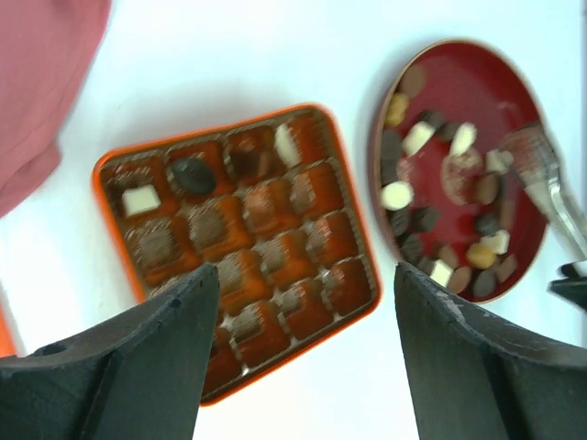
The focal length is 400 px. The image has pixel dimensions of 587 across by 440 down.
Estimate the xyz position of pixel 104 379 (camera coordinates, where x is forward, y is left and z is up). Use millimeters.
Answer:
(66, 31, -26)

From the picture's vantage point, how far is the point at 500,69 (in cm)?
47.5

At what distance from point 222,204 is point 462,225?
0.298 meters

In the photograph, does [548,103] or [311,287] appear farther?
[548,103]

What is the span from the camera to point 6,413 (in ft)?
0.164

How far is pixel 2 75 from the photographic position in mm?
229

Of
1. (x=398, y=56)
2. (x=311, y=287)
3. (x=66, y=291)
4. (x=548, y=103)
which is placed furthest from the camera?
(x=548, y=103)

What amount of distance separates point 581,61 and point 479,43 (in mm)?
285

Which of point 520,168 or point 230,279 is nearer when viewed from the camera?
point 230,279

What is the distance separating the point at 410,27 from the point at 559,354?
17.49 inches

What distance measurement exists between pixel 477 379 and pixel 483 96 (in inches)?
19.48

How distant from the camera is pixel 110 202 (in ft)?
0.860

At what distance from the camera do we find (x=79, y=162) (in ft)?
0.946

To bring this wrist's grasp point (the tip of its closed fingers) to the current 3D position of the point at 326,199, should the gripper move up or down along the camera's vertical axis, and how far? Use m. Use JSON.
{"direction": "up", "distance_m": 0.037}

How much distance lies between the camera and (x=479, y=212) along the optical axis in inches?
18.67

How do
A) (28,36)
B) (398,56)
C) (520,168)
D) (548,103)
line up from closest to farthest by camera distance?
(28,36)
(520,168)
(398,56)
(548,103)

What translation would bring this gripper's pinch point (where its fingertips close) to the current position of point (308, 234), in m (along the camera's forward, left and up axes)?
(0.181, -0.008, 0.007)

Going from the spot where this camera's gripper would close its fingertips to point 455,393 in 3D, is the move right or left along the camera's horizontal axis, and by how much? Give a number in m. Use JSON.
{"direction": "right", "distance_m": 0.031}

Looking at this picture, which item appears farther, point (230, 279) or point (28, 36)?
point (230, 279)

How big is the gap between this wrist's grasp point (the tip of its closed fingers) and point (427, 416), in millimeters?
64

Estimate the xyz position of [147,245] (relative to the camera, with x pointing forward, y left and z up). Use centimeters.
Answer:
(27.9, 10.1, -1.8)

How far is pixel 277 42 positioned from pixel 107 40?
0.140 metres

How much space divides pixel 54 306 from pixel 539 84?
0.630 m

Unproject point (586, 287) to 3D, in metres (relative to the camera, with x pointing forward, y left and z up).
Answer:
(0.375, -0.289, -0.067)

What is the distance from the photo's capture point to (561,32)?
22.40 inches

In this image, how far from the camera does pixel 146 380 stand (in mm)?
82

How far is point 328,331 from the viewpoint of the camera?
1.049 feet
